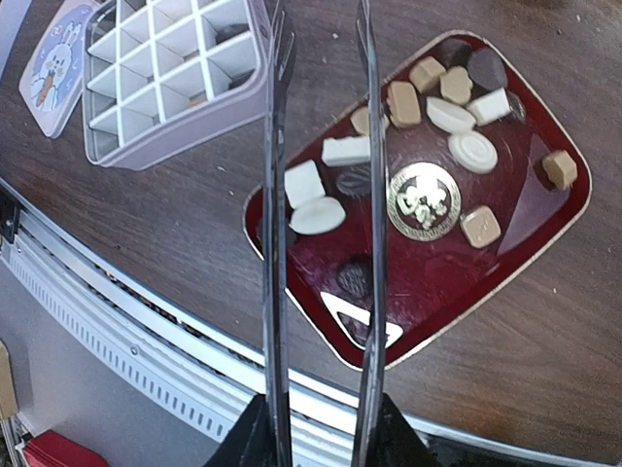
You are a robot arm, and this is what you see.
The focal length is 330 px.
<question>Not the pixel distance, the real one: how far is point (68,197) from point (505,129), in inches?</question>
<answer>around 18.2 inches</answer>
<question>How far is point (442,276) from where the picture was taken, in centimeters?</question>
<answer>around 23.2 centimeters</answer>
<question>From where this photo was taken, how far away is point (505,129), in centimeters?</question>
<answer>around 21.4 centimeters</answer>
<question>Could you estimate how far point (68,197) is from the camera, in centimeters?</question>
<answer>around 32.5 centimeters</answer>
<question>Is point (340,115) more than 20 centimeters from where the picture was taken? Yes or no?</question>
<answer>yes</answer>
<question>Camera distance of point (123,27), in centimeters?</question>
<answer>around 23.8 centimeters</answer>
